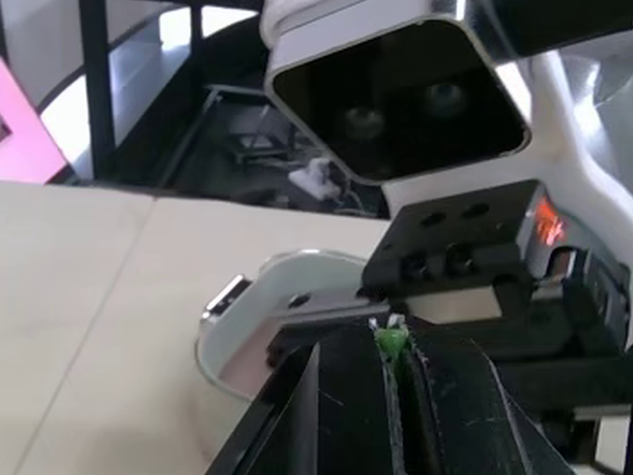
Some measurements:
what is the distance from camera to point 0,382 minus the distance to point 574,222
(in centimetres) 27.8 cm
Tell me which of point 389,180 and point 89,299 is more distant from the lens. point 89,299
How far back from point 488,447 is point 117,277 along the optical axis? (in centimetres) 47.6 cm
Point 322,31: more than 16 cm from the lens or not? no
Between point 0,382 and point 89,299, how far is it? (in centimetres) 9.6 cm
